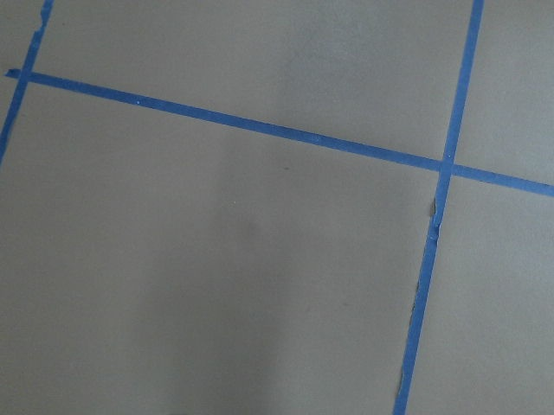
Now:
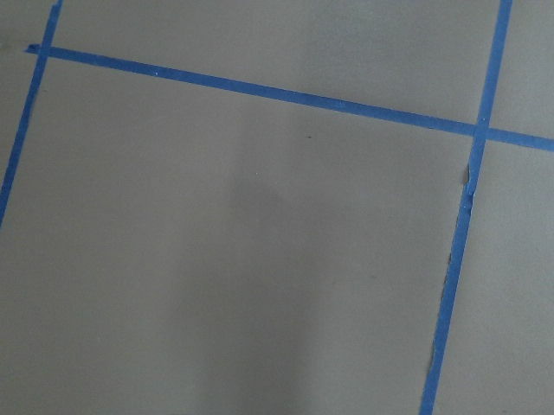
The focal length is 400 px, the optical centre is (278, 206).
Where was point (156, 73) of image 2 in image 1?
[137, 102]
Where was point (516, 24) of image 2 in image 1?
[478, 69]
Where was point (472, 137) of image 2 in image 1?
[438, 173]
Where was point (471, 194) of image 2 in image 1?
[437, 225]
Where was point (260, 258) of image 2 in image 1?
[236, 285]
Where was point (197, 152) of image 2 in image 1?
[177, 180]
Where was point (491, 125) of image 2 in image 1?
[455, 162]
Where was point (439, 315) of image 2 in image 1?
[407, 341]
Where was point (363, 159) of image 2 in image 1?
[338, 191]
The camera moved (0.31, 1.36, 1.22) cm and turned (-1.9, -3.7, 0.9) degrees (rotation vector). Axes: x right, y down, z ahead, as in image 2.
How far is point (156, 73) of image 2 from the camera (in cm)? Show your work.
Match in image 1: (137, 102)
Lens distortion: small
Without the rotation = (137, 102) rotated by (1.9, 3.7, -0.9) degrees = (163, 92)
Shift in y = 92 - 73 = 19 px
Pixels from centre = 92 - 206 = -114 px
Depth = (focal length · move down - pixels from centre · move ahead) / shift = (400 · 1.36 - (-114) · 1.22) / 19 = (544 - (-139.08)) / 19 = 683.08 / 19 = 36.0 cm
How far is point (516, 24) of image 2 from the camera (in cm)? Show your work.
Match in image 1: (478, 69)
Lens distortion: small
Without the rotation = (478, 69) rotated by (1.9, 3.7, -0.9) degrees = (512, 45)
Shift in y = 45 - 24 = 21 px
Pixels from centre = 45 - 206 = -161 px
Depth = (focal length · move down - pixels from centre · move ahead) / shift = (400 · 1.36 - (-161) · 1.22) / 21 = (544 - (-196.42)) / 21 = 740.42 / 21 = 35.3 cm
